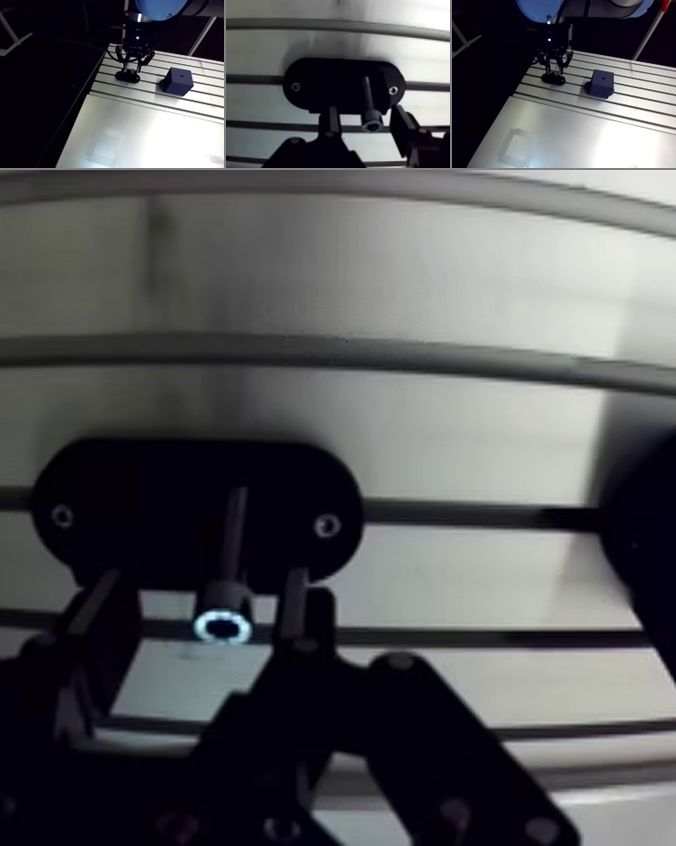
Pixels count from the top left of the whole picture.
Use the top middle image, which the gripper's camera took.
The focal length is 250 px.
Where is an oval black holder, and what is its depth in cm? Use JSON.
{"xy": [314, 84], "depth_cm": 20.1}
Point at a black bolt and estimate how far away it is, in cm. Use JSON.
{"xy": [371, 106], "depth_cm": 17.6}
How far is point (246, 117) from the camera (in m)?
0.231
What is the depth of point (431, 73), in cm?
21.1
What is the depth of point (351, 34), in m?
0.194
